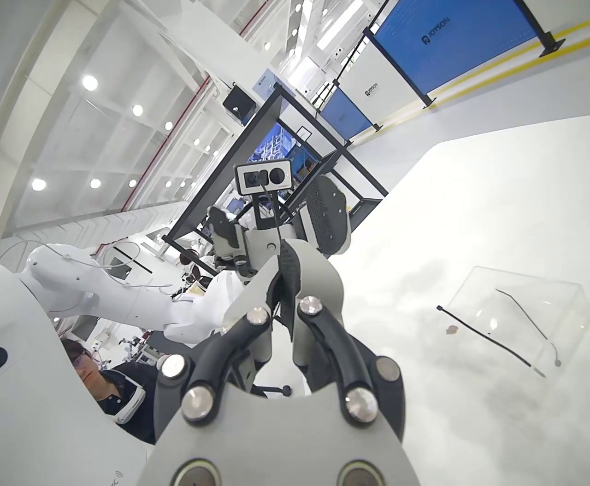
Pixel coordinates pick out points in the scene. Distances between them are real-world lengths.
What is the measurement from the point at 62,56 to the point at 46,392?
312.5 centimetres

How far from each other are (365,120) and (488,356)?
2.938 m

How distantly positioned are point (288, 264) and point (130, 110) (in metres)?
4.360

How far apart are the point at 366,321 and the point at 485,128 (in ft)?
5.363

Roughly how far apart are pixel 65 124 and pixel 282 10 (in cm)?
377.3

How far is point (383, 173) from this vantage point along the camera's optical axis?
2106 mm

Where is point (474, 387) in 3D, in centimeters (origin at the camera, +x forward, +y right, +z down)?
(19.8, 18.3, 14.6)

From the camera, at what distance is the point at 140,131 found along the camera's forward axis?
372.5cm

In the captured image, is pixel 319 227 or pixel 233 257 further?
pixel 233 257

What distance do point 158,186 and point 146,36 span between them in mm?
2871

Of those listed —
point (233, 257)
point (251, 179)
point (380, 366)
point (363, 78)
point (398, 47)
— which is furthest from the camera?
point (363, 78)

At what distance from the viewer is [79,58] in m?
2.191

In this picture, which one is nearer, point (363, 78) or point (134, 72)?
point (363, 78)

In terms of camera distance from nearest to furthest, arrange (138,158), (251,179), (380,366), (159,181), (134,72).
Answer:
1. (380,366)
2. (251,179)
3. (134,72)
4. (138,158)
5. (159,181)

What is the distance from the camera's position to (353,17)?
3532 mm

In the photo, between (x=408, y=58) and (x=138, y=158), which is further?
(x=138, y=158)

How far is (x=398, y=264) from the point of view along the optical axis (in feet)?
1.313

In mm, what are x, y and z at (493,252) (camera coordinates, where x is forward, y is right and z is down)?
(272, 268, 23)

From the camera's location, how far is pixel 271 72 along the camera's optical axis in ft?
9.292

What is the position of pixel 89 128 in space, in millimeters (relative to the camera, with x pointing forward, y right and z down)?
(2893, -2624, -1441)

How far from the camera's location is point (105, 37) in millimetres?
2266

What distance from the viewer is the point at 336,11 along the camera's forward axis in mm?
3622

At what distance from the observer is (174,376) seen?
0.065 metres
